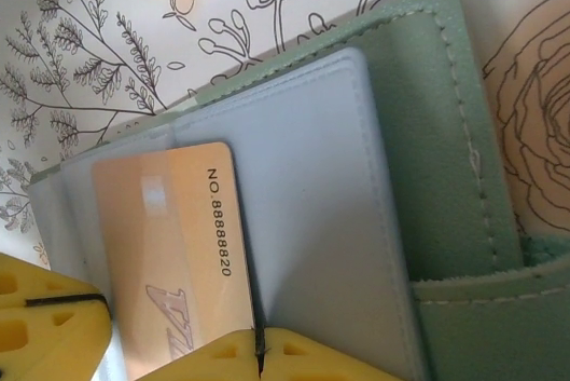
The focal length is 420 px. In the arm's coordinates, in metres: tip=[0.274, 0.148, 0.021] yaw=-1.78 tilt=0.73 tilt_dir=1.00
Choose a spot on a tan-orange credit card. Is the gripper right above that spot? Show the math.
Tan-orange credit card: at (168, 204)
Spot straight below the gripper: (288, 330)
Error right in the picture ≈ -0.029 m
Error up in the picture ≈ 0.030 m
Picture right, in the arm's axes = (cos(yaw), sin(yaw)) = (cos(-1.78), sin(-1.78)) = (-0.208, -0.978)
Picture up, in the arm's axes = (-sin(yaw), cos(yaw)) = (0.978, -0.208)
Move = error right × picture right + error up × picture up = -0.029 × (-0.208, -0.978) + 0.030 × (0.978, -0.208) = (0.035, 0.022) m
New position = tip + move = (0.274, 0.148) + (0.035, 0.022) = (0.309, 0.170) m
Distance to move = √(0.035² + 0.022²) = 0.041 m
Lined up (within 0.02 m)? 0.041 ≥ 0.02, so no
